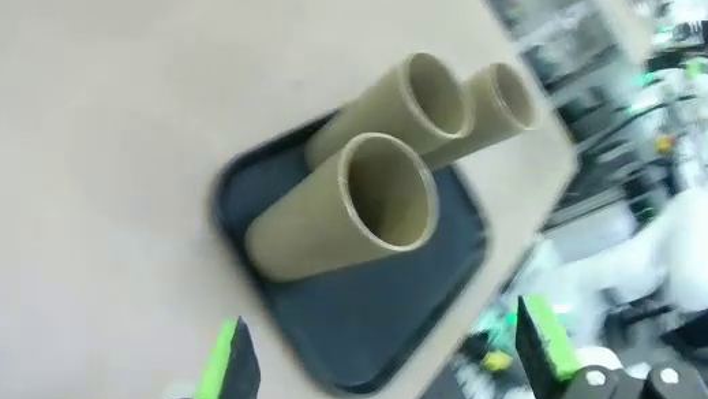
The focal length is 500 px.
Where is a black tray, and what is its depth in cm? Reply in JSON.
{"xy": [354, 321], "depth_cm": 46.3}
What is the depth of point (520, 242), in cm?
72.6
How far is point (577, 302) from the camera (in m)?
0.843
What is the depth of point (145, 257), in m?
0.353
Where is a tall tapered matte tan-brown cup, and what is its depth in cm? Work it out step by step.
Location: (317, 231)
Edge pixels: (308, 176), (376, 258)
Size in pixels = √((376 - 308)² + (258 - 176)²) = 107 px
Physical size ≈ 7.5 cm
Depth = focal length × physical size / size in pixels = 500 × 7.5 / 107 = 35.0 cm
